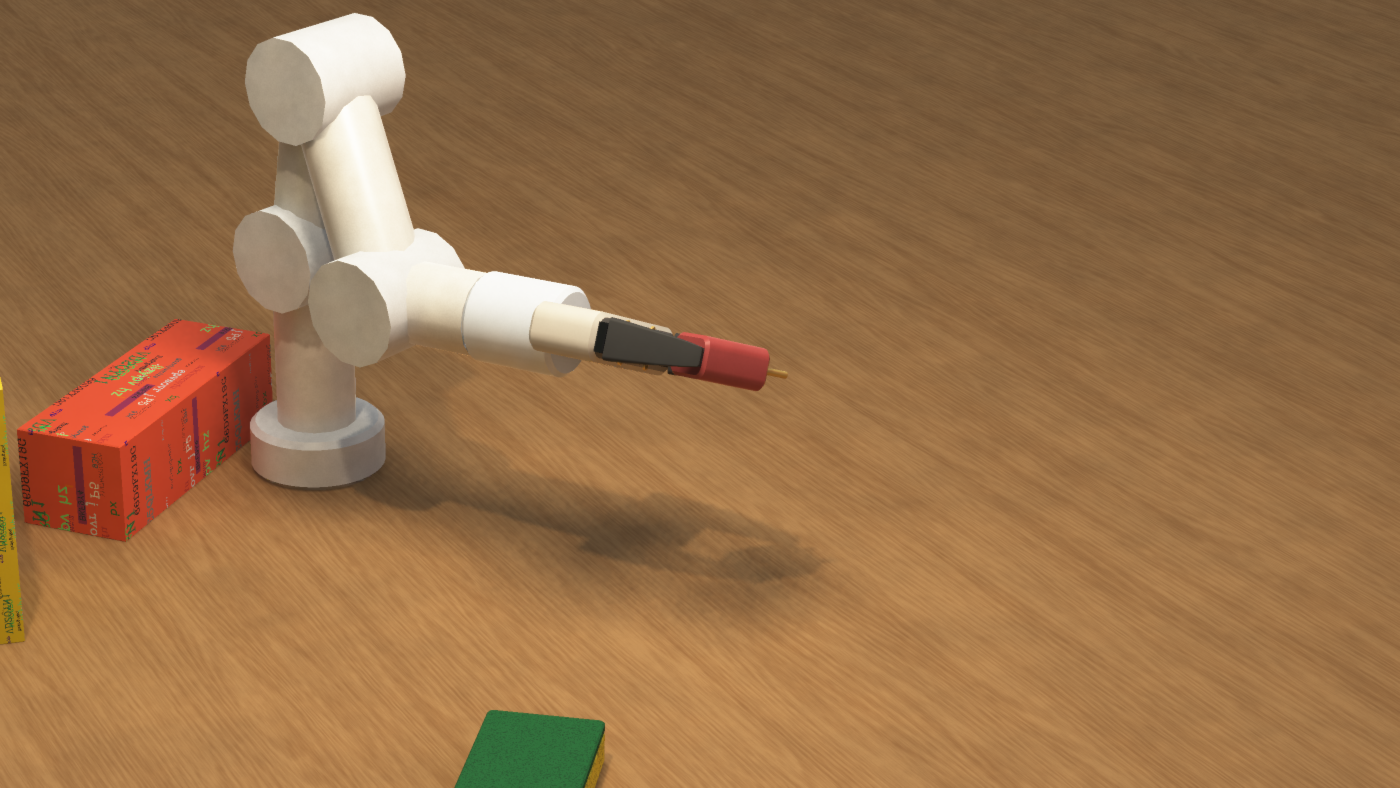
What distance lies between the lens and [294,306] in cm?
172.0

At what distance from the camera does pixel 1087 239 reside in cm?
225.5

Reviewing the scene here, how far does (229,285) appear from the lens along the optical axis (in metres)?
2.110

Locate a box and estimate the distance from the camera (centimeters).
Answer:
(143,429), 169.6 centimeters

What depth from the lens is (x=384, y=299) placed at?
5.324ft

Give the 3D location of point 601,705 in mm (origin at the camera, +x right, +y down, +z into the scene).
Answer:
(-56, 179, 1524)

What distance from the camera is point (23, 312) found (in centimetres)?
204.7

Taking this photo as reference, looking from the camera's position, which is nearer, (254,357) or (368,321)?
(368,321)

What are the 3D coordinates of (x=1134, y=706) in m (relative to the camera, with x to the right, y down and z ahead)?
(0.251, 0.181, 1.538)

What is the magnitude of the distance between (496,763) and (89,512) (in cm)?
41.6

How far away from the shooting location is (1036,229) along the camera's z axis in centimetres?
227.5

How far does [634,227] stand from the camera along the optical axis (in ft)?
7.398

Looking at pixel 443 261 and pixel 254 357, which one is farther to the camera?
pixel 254 357

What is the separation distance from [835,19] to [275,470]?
1263mm

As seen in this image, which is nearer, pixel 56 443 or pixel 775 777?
pixel 775 777

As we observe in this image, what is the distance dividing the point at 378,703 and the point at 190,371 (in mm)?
360

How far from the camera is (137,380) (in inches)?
69.50

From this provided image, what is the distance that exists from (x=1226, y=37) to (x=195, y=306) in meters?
1.267
